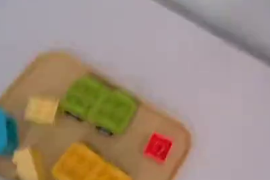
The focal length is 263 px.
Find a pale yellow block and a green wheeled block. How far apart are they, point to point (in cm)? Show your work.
Pale yellow block: pixel (41, 110), depth: about 37.0 cm
Green wheeled block: pixel (100, 104), depth: about 37.6 cm
Gap across the image: about 8.2 cm
Depth gap = 37.6 - 37.0 = 0.6 cm
Total distance = sqrt(gap across the image^2 + depth gap^2) = sqrt(8.2^2 + 0.6^2) = 8.2 cm
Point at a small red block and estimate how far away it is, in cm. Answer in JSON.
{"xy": [158, 146], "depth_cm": 37.0}
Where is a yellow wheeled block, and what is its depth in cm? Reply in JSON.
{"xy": [92, 178], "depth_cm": 34.2}
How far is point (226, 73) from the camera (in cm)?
44.0
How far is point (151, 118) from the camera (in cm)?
39.9
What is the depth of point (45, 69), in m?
0.409
